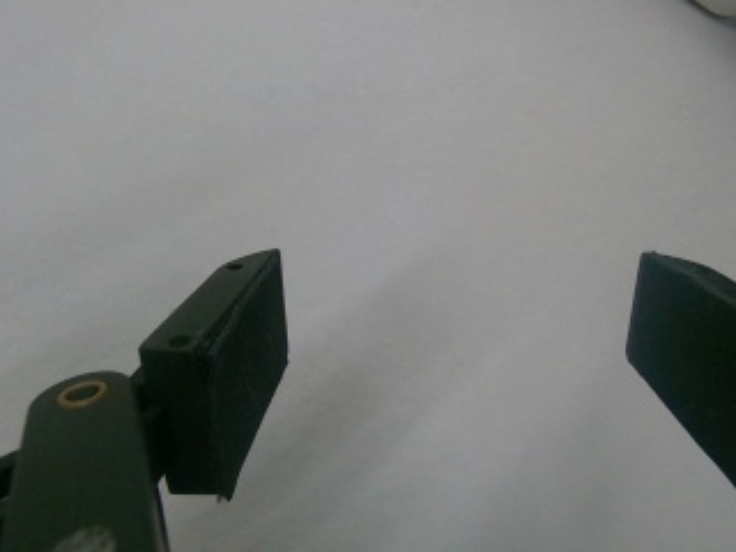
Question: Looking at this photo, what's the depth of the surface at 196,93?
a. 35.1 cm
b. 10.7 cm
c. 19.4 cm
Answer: c

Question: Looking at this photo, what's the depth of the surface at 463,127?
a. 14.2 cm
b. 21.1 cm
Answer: b

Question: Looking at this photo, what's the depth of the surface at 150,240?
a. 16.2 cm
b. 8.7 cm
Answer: a

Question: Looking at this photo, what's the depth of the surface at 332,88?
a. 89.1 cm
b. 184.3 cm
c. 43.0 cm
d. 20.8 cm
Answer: d

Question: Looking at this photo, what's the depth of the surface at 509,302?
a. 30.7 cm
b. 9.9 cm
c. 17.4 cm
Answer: c

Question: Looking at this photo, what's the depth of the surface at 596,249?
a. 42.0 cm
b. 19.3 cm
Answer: b

